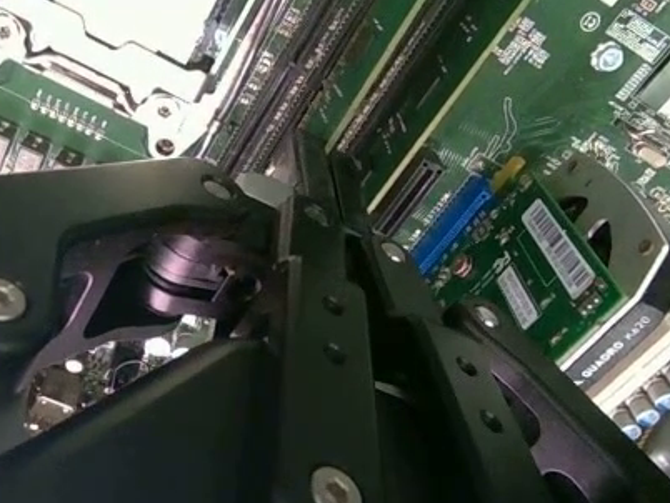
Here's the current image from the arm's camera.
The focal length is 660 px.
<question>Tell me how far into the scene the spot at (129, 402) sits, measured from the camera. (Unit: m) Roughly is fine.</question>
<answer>Approximately 0.07 metres.</answer>
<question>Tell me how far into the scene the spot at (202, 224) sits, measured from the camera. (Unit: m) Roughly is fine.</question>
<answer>Approximately 0.11 metres.</answer>
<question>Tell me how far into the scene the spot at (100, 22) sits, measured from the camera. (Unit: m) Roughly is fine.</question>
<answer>Approximately 0.16 metres.</answer>
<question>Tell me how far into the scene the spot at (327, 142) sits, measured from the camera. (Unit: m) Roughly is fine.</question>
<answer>Approximately 0.17 metres.</answer>
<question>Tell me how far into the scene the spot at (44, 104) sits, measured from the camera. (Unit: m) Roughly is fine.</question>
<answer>Approximately 0.18 metres.</answer>
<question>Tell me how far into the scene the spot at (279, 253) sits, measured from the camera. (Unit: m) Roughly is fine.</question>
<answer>Approximately 0.12 metres.</answer>
